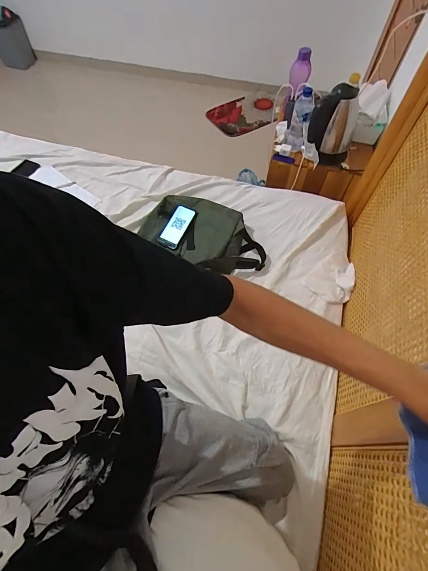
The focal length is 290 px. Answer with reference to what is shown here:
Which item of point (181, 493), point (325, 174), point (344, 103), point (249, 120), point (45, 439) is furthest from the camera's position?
point (249, 120)

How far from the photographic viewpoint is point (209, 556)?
497mm

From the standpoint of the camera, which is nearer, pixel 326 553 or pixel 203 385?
pixel 326 553

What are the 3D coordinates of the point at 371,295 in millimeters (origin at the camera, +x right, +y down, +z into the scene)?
(393, 25, 733)

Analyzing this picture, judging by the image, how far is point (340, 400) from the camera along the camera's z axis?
0.73m

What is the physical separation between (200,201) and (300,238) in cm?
37.2

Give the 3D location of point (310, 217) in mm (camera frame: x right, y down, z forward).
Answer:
(338, -237, 1024)

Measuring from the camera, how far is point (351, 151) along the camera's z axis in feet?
3.77

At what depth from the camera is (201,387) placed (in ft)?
2.56

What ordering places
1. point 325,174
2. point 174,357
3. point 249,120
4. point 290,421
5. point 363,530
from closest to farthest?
point 363,530
point 290,421
point 174,357
point 325,174
point 249,120

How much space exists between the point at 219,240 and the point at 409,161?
0.55m

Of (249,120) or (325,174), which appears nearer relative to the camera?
(325,174)

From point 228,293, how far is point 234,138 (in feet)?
7.39

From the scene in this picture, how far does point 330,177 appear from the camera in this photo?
1.14m

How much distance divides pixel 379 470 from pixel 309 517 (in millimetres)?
269

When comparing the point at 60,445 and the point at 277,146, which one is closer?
the point at 60,445

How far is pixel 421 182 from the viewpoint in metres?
0.62

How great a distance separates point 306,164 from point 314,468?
3.323ft

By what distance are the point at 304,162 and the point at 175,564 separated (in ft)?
3.98

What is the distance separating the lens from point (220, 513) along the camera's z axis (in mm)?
552

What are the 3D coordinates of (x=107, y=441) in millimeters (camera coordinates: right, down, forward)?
(-147, 215, 403)

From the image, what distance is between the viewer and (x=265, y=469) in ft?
1.99

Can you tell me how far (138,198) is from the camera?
110.4 centimetres
